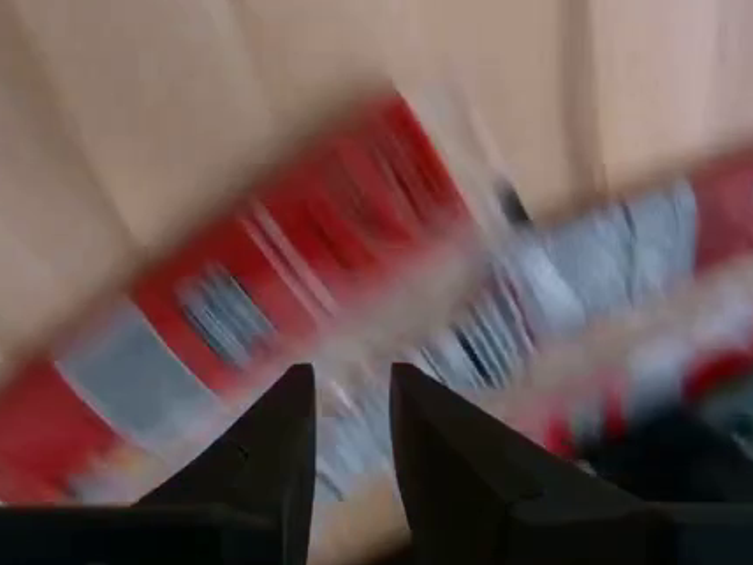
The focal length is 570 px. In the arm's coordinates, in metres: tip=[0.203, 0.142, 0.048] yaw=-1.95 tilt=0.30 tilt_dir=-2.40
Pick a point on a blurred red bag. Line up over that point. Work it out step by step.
Blurred red bag: at (273, 275)
Where the gripper would land: (299, 276)
Error right in the image ~ -0.007 m
Error up in the image ~ 0.001 m
Image right, in the arm's axes = (cos(yaw), sin(yaw)) = (cos(-1.95), sin(-1.95)) = (-0.370, -0.929)
Image up, in the arm's axes = (-sin(yaw), cos(yaw)) = (0.929, -0.370)
Move = error right * image right + error up * image up = -0.007 * (-0.370, -0.929) + 0.001 * (0.929, -0.370) = (0.004, 0.006) m
New position = tip + move = (0.203, 0.142) + (0.004, 0.006) = (0.207, 0.148) m
Distance to move = sqrt(0.004**2 + 0.006**2) = 0.007 m
Lined up to begin with (within 0.02 m)? 0.007 < 0.02, so yes
